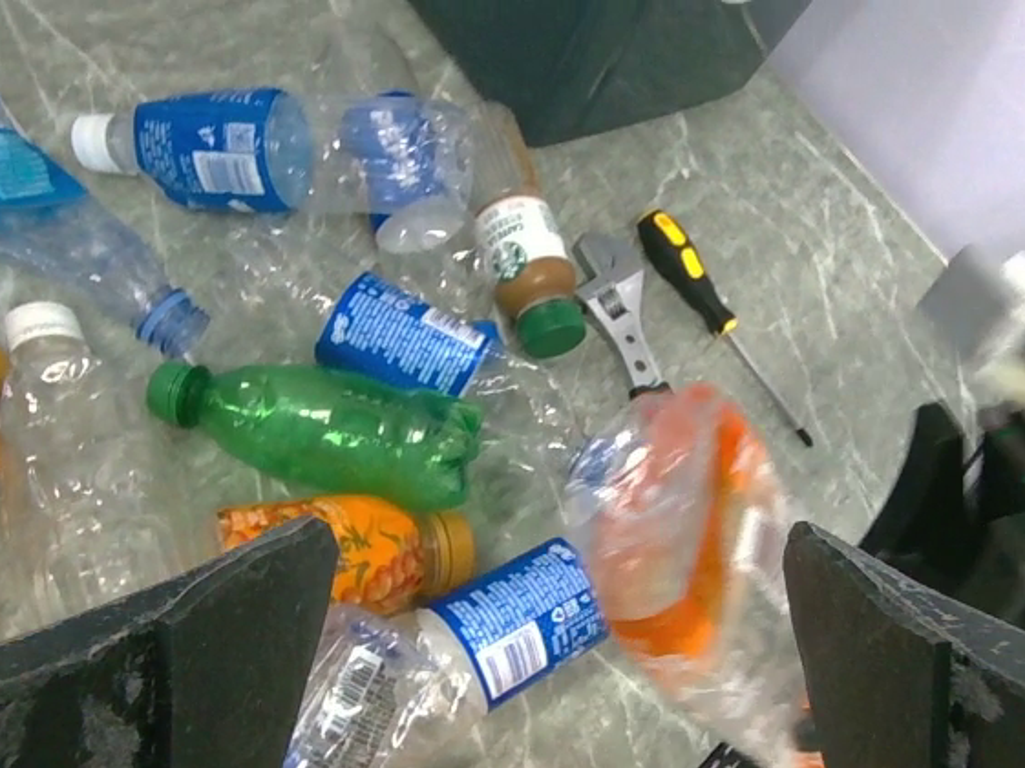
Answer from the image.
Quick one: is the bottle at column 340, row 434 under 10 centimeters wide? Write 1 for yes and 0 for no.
1
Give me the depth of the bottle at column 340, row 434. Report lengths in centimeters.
37.1 centimeters
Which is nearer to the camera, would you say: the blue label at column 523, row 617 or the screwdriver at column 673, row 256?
The blue label
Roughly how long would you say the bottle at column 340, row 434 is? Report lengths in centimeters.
15.7 centimeters
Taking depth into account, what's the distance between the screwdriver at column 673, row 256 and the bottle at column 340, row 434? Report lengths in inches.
11.1 inches
